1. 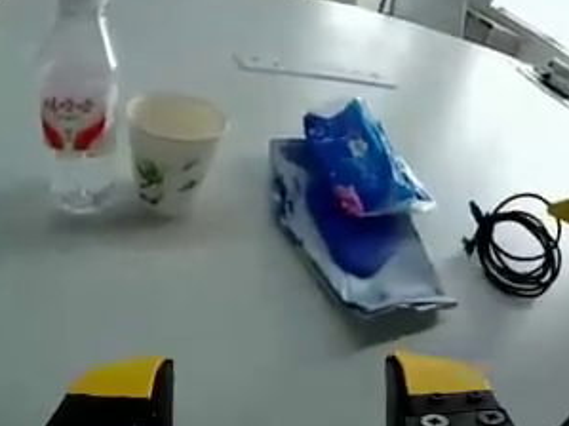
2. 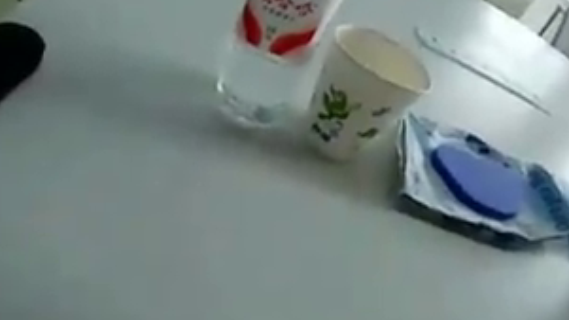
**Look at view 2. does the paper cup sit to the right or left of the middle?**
Right

